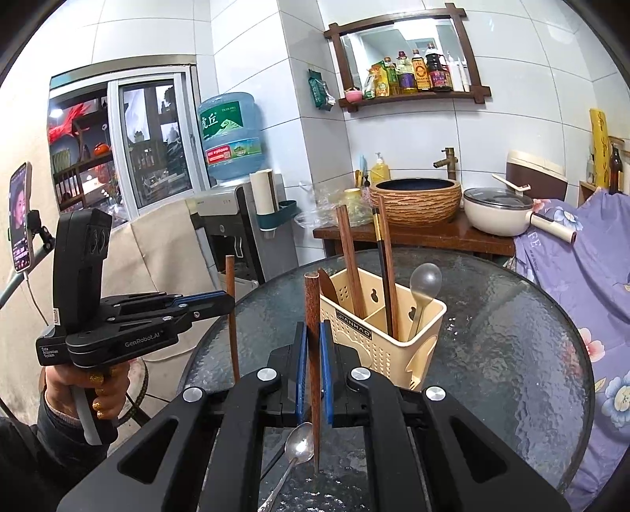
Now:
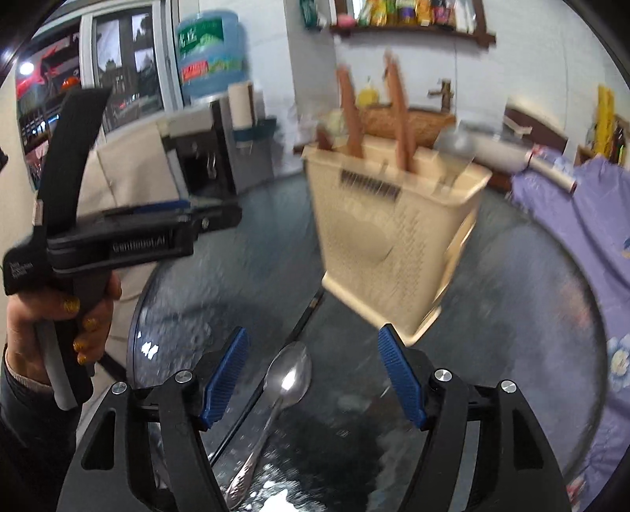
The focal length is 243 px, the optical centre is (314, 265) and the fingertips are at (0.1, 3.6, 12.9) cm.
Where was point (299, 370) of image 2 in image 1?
[309, 441]
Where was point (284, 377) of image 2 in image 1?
[298, 444]
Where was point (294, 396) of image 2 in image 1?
[305, 456]
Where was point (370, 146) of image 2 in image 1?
[364, 272]
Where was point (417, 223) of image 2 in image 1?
[383, 355]
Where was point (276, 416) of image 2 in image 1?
[291, 469]
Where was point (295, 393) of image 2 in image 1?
[306, 455]
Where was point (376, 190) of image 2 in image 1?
[358, 328]
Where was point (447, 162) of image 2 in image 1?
[417, 295]
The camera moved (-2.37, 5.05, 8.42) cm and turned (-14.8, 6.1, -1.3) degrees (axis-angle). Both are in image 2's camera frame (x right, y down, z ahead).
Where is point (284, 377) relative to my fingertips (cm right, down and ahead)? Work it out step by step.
Match in image 1: (298, 444)
Lens distortion: too large to triangulate
Depth by eye ≈ 18.7 cm
Right of the camera ≈ -2.6 cm
Down from the camera ≈ 9.4 cm
Offset = (right, down, depth) − fingertips = (-2.6, 9.4, 18.7) − (0.1, 3.6, 12.9) = (-2.7, 5.8, 5.8) cm
Between the fingers? no
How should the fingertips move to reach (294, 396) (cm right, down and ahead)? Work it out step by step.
Match in image 1: (305, 456)
Lens distortion: too large to triangulate
Depth by eye ≈ 18.4 cm
Right of the camera ≈ -1.7 cm
Down from the camera ≈ 11.1 cm
Offset = (right, down, depth) − fingertips = (-1.7, 11.1, 18.4) − (0.1, 3.6, 12.9) = (-1.8, 7.5, 5.5) cm
Between the fingers? no
